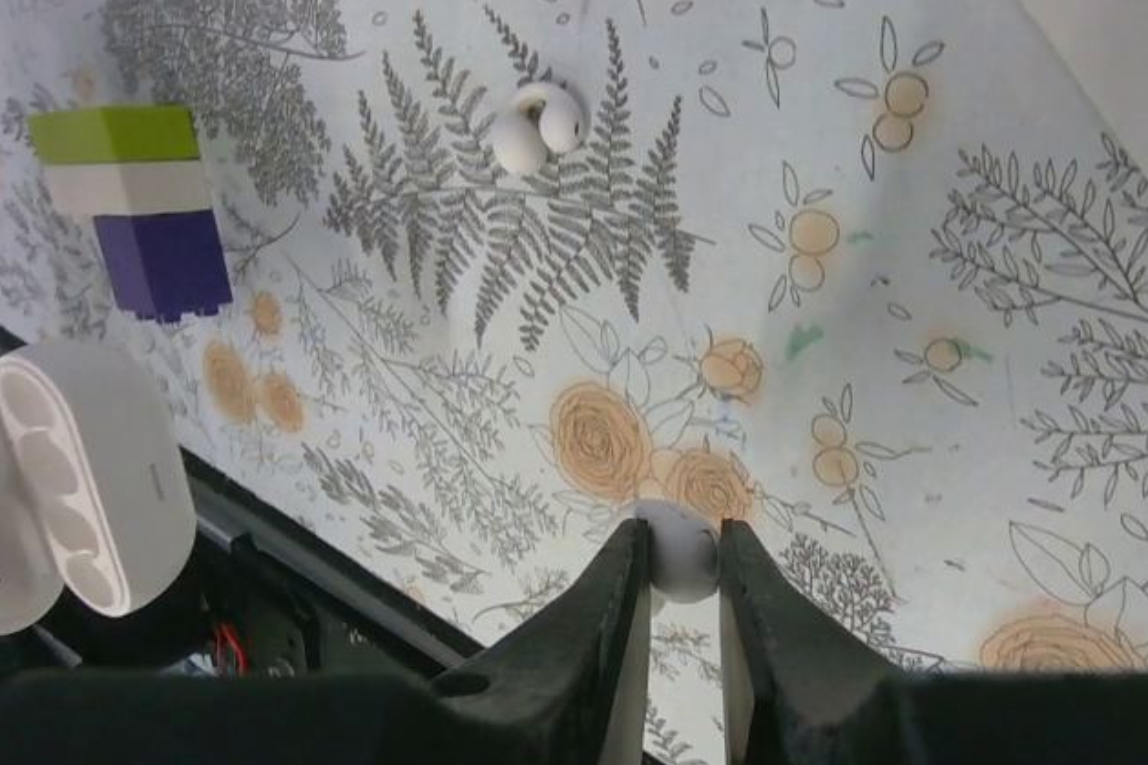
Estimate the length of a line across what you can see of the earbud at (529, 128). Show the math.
Actual span ~ 2.7 cm
Edge pixels: (493, 150), (576, 101)
Apparent span = sqrt((576 - 493)**2 + (150 - 101)**2) = 96 px
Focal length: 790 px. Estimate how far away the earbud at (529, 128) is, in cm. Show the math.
Depth = focal length * actual span / apparent span = 790 * 2.7 / 96 = 22.2 cm
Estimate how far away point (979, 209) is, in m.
0.171
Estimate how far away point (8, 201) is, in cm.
42.3
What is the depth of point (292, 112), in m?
0.278
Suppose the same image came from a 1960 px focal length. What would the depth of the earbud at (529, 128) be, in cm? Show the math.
Depth = focal length * actual span / apparent span = 1960 * 2.7 / 96 = 55.1 cm
